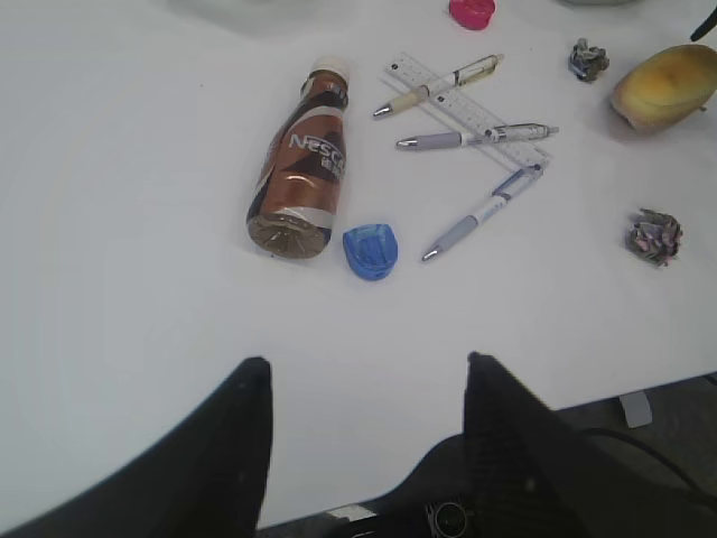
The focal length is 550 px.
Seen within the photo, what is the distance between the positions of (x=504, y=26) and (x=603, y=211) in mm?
212

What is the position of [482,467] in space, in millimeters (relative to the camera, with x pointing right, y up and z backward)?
(23, -41, -106)

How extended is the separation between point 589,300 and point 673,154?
0.605 feet

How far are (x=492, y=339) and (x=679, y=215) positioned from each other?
0.215 m

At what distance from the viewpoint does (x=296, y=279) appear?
394mm

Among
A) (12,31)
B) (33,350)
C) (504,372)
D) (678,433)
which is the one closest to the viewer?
(504,372)

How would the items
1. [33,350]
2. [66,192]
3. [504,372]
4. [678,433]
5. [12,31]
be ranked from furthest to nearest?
[678,433] → [12,31] → [66,192] → [33,350] → [504,372]

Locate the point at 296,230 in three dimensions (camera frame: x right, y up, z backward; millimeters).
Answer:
(-41, 14, -361)

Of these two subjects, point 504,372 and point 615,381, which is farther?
point 615,381

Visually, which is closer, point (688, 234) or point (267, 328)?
point (267, 328)

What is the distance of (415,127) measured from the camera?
1.546ft

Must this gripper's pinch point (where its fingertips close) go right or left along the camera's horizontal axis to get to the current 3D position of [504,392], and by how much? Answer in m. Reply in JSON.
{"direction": "right", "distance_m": 0.024}

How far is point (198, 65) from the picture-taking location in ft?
1.517

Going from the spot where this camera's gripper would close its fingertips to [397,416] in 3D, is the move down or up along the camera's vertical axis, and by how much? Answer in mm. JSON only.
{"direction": "down", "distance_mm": 77}

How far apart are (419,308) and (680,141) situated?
0.312 meters

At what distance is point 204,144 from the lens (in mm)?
431

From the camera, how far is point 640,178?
0.486m

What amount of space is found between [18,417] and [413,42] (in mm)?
429

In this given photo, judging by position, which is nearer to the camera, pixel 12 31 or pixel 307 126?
pixel 307 126

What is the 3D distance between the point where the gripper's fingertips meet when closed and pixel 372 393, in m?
0.256

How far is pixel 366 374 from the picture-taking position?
0.373m

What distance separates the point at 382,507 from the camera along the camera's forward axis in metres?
0.341

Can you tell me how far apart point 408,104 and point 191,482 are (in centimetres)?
43.6

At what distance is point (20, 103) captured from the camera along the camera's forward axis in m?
0.420

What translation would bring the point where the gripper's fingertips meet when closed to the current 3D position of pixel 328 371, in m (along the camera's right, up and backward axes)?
(-0.023, -0.049, -0.249)

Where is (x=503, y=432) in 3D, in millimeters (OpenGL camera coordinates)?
(24, -30, -92)

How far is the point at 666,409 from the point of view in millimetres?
1266
